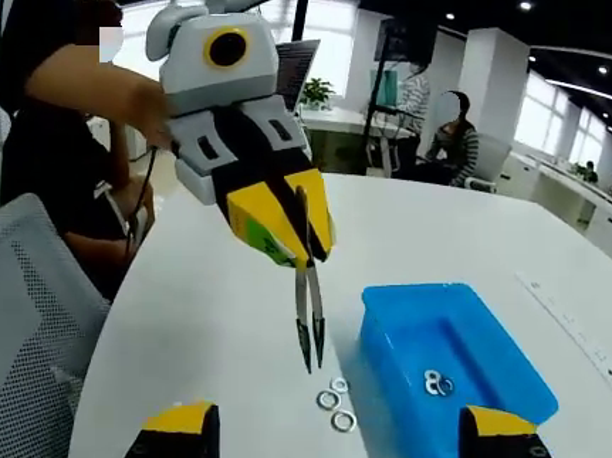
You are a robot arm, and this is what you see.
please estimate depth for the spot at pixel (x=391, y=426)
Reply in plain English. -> In this image, the depth of the spot at pixel (x=391, y=426) is roughly 7.3 inches.
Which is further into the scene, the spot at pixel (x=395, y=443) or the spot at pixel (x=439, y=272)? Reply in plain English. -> Between the spot at pixel (x=439, y=272) and the spot at pixel (x=395, y=443), the one that lies farther from the camera is the spot at pixel (x=439, y=272).
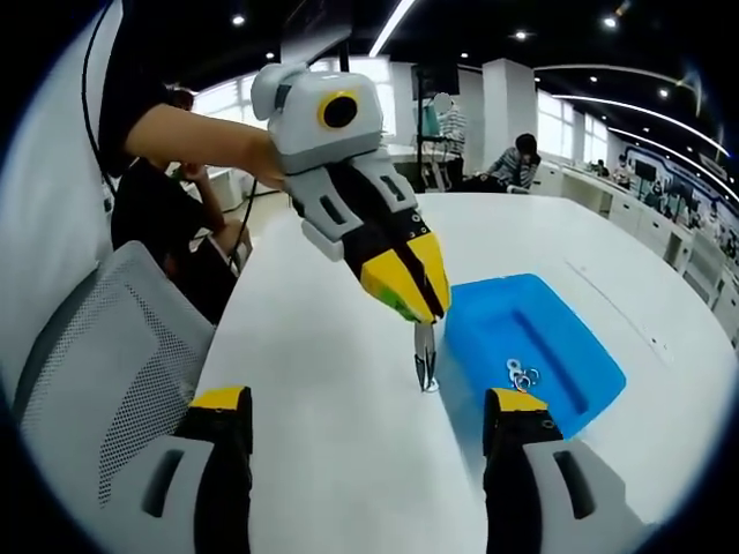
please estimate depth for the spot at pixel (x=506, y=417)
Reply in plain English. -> In this image, the depth of the spot at pixel (x=506, y=417) is roughly 3.0 inches.
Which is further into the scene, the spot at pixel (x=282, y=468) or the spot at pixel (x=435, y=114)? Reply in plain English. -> Between the spot at pixel (x=435, y=114) and the spot at pixel (x=282, y=468), the one that lies farther from the camera is the spot at pixel (x=435, y=114).
